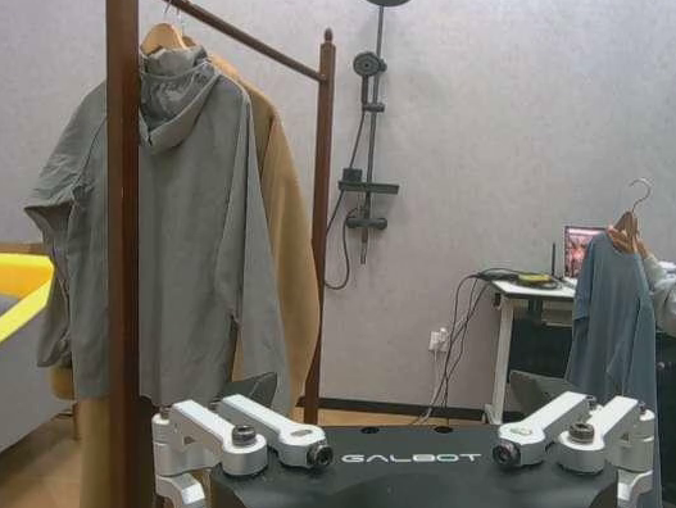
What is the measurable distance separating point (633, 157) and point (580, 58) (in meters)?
0.512

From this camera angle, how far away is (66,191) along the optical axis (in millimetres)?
1003

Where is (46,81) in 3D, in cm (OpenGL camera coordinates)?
(-136.6, 81.1, -247.2)

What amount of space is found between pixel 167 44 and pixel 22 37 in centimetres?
200.3

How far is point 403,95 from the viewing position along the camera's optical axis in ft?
7.626

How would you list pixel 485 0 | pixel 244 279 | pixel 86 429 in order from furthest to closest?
pixel 485 0, pixel 86 429, pixel 244 279

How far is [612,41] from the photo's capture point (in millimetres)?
2217

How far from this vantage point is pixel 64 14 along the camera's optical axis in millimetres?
2431

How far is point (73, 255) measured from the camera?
1.018m

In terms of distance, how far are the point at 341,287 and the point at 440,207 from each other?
604 millimetres

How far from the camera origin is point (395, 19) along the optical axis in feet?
7.531

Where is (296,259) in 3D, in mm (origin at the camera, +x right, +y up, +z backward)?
(-75, -11, -950)

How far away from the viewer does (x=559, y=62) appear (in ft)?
7.370

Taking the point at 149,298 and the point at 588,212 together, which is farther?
the point at 588,212

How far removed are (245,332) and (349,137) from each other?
1665 millimetres

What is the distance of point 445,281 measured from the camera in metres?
2.389

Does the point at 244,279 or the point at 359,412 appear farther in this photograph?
the point at 359,412

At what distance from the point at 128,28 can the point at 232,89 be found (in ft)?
0.662

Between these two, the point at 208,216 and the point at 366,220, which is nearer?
the point at 208,216

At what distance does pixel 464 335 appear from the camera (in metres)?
2.398

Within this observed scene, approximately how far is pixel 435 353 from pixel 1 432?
172.2cm

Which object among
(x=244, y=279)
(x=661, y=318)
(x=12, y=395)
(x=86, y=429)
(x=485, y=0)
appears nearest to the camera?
(x=244, y=279)

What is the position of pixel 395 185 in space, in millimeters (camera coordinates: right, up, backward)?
(259, 306, -2264)
